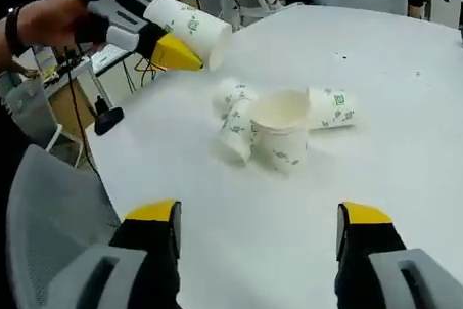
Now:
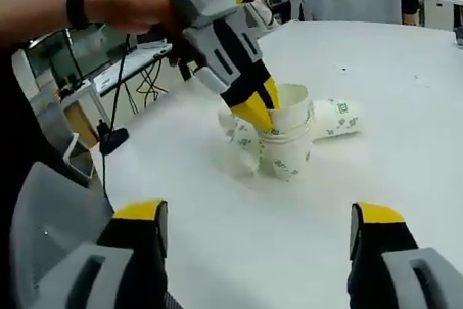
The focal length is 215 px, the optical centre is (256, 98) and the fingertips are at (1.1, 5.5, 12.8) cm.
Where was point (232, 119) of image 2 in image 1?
[226, 103]
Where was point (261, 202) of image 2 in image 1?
[252, 191]
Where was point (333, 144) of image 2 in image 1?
[328, 136]
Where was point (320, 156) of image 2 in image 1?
[314, 147]
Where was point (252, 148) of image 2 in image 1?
[244, 135]
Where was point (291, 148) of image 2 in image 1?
[285, 141]
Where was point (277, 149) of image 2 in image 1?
[271, 140]
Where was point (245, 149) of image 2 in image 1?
[237, 136]
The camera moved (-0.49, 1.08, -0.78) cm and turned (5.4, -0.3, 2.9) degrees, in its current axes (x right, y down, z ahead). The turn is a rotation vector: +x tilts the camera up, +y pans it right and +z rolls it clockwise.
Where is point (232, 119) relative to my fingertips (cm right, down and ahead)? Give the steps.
Same point in image 1: (226, 103)
Lens distortion: small
Without the rotation = (226, 103) rotated by (-5.4, 0.3, -2.9) degrees = (228, 125)
Shift in y = 125 − 119 = 6 px, too small to triangulate
Estimated depth ≈ 39.1 cm
Right of the camera = (x − centre x) × depth / focal length = (232 − 256) × 39.1 / 215 = -4.4 cm
Down from the camera = (y − centre y) × depth / focal length = (119 − 98) × 39.1 / 215 = 3.8 cm
From the fingertips = (right, down, depth) − fingertips = (-4.4, 3.8, 39.1) − (1.1, 5.5, 12.8) = (-5.5, -1.7, 26.3) cm
Is that point where the fingertips would close? no
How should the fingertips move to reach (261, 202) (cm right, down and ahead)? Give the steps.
Same point in image 1: (252, 191)
Lens distortion: too large to triangulate
Estimated depth ≈ 27.2 cm
Right of the camera ≈ 0.6 cm
Down from the camera ≈ 14.3 cm
From the fingertips = (right, down, depth) − fingertips = (0.6, 14.3, 27.2) − (1.1, 5.5, 12.8) = (-0.5, 8.8, 14.4) cm
Is that point where the fingertips would close? no
